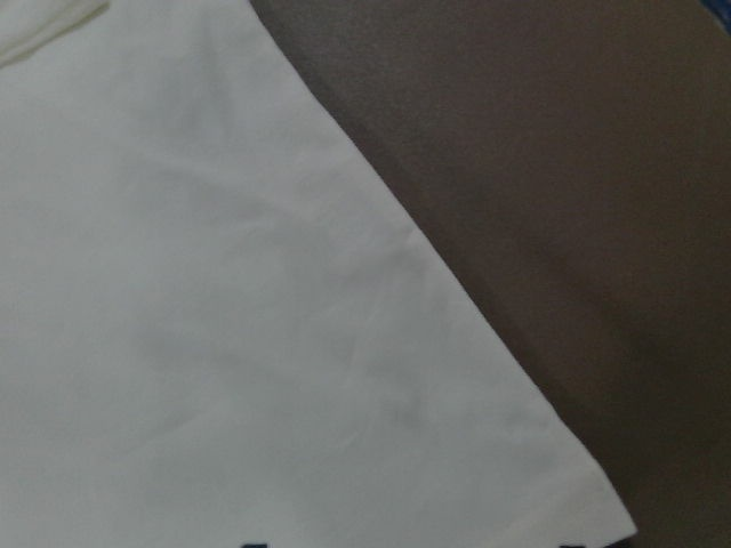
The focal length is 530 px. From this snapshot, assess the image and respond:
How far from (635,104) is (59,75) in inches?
9.65

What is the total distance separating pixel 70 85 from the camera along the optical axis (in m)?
0.237

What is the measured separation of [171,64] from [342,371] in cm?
15.2

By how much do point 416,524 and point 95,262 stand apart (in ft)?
0.535

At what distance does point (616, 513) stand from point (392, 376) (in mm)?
85

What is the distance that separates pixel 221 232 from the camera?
212 mm

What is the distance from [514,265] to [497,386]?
0.044 m

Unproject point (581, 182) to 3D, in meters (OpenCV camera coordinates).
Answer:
(0.080, -0.033, 0.195)

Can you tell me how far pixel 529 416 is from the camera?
0.181 meters

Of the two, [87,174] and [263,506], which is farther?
[87,174]

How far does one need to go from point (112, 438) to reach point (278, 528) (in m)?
0.074

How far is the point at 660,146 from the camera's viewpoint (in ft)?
0.633

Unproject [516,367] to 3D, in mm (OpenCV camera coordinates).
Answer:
(52, 33, 184)

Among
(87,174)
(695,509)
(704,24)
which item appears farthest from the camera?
(87,174)

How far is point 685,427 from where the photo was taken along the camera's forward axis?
17.5 cm

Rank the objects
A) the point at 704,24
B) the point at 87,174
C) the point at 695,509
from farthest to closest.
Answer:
the point at 87,174
the point at 704,24
the point at 695,509

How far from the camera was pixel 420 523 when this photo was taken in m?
0.180

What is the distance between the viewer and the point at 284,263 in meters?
0.205

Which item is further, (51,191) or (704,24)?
(51,191)

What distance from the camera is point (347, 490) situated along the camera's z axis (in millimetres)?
187

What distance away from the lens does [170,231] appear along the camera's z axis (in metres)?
0.216

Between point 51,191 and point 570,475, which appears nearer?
point 570,475

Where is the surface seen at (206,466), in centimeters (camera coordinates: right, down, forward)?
(-6.0, 7.3, 19.7)
